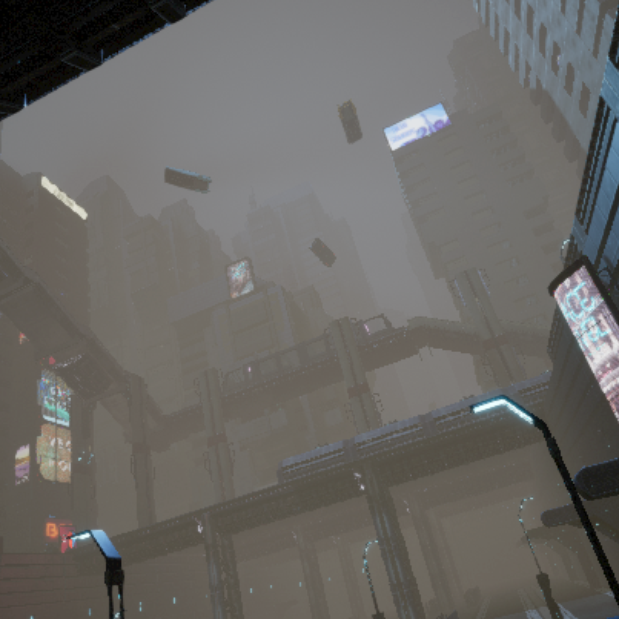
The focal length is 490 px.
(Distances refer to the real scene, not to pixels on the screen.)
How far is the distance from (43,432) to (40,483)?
5882 millimetres

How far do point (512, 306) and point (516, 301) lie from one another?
3.99 feet

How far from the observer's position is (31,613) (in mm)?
34404

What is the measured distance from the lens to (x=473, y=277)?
5000 cm

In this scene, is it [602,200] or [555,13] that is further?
[555,13]

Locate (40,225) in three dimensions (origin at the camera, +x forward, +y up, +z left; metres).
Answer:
(71.54, 11.14, 37.24)

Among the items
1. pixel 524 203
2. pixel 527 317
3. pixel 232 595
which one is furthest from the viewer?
pixel 524 203

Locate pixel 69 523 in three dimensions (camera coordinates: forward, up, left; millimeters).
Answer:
(53541, -24306, 26994)

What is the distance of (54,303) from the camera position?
48216 millimetres

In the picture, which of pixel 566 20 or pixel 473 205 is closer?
pixel 566 20

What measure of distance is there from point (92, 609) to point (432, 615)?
3141 centimetres

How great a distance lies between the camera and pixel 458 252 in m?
68.7

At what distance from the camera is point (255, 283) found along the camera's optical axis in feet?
260

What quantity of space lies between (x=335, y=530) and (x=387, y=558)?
73.8 feet

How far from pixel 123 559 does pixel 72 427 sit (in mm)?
19168

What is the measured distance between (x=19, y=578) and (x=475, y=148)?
75.2 meters

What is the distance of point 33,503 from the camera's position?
50462 millimetres

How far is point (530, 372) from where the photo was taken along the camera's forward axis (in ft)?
185

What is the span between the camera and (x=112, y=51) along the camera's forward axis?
28.3ft

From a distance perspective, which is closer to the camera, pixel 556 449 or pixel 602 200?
pixel 556 449

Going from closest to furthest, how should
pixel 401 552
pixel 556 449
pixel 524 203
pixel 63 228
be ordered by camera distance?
pixel 556 449 < pixel 401 552 < pixel 524 203 < pixel 63 228

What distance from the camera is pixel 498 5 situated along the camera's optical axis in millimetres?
59115

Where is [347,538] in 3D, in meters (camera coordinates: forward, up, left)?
(65.36, -32.37, -5.46)
